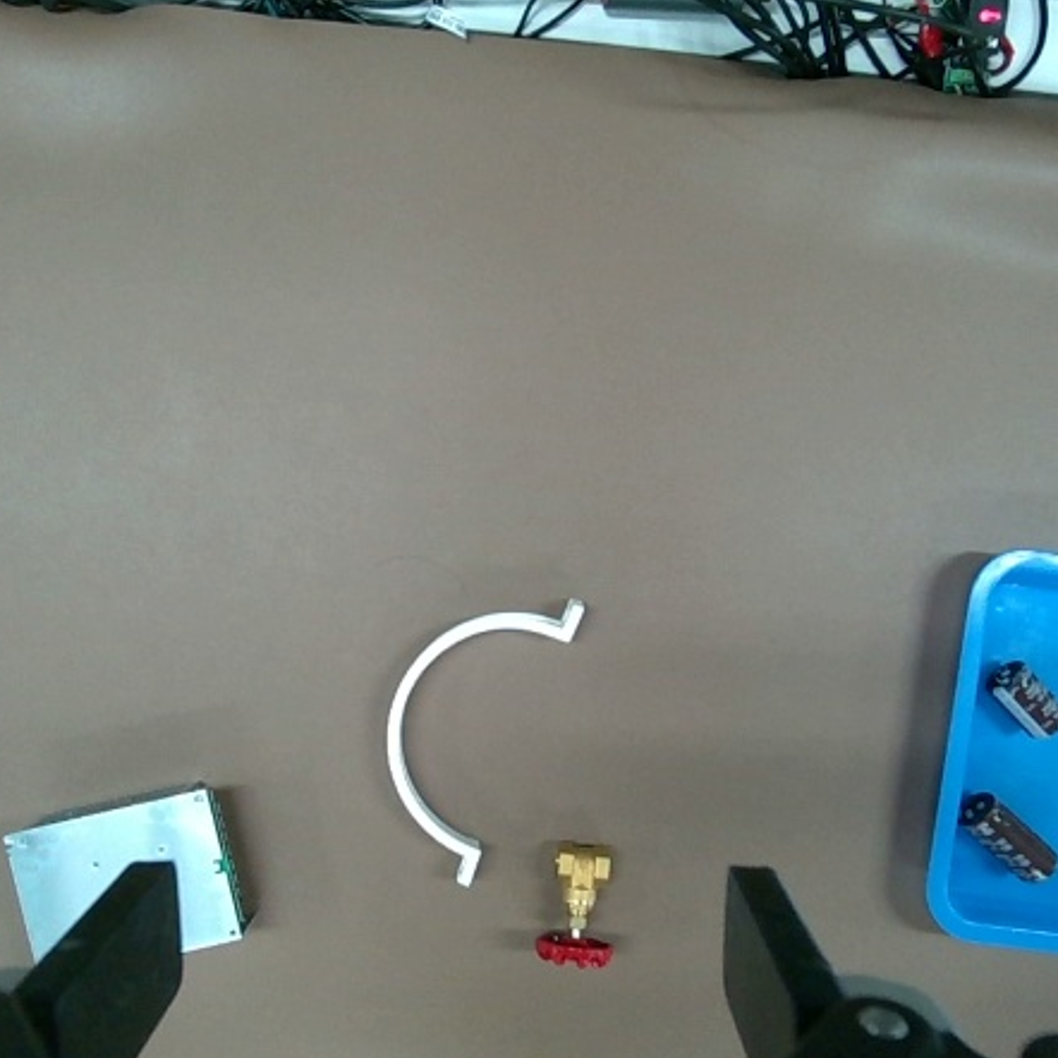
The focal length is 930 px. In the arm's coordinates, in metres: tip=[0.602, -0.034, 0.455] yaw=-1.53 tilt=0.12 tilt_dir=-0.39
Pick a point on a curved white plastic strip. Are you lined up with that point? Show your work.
Curved white plastic strip: at (511, 621)
Going straight down, the gripper lands at: (462, 675)
Gap right in the picture ≈ 0.032 m
Gap up in the picture ≈ 0.036 m
Picture right, in the arm's axes = (cos(yaw), sin(yaw)) = (cos(-1.53), sin(-1.53)) = (0.041, -0.999)
Picture up, in the arm's axes = (-sin(yaw), cos(yaw)) = (0.999, 0.041)
Move = gap right · picture right + gap up · picture up = 0.032 · (0.041, -0.999) + 0.036 · (0.999, 0.041) = (0.037, -0.030) m
Target = tip + move = (0.602, -0.034) + (0.037, -0.030) = (0.639, -0.064) m
Length of the move = √(0.037² + (-0.030)²) = 0.048 m
Lined up (within 0.02 m)? 0.048 ≥ 0.02, so no
